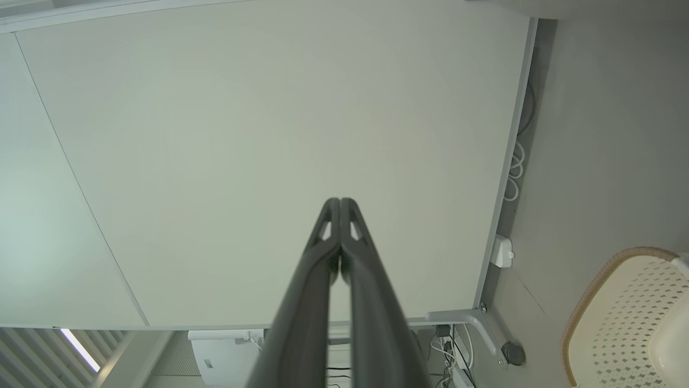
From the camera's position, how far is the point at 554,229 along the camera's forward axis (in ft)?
2.045

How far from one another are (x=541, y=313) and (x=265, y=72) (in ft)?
2.998

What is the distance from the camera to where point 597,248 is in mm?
507

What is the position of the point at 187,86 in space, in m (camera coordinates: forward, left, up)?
(0.588, 0.351, 0.238)

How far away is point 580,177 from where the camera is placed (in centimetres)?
54.0

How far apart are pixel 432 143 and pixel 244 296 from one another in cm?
74.9

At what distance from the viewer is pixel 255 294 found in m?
0.863

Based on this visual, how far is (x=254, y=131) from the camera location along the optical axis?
636mm

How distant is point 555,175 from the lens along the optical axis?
0.608 meters

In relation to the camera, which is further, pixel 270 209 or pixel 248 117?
pixel 270 209

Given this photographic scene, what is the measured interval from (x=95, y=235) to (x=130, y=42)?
1.843 ft

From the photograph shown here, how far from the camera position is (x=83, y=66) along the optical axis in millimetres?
560

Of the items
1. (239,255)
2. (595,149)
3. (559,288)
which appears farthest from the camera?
(239,255)

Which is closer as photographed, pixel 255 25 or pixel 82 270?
pixel 255 25

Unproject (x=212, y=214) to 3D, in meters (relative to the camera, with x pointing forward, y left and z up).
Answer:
(0.728, 0.359, -0.062)

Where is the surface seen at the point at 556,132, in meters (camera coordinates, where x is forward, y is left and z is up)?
(0.597, -0.497, 0.137)

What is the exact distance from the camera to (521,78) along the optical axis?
595 mm

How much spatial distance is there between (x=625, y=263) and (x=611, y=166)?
252 mm

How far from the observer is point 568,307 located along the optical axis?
23.00 inches

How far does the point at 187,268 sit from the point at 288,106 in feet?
1.938

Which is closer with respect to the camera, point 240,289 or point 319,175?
point 319,175

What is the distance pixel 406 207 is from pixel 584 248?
0.395m

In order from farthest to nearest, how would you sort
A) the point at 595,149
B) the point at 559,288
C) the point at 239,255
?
the point at 239,255 > the point at 559,288 > the point at 595,149
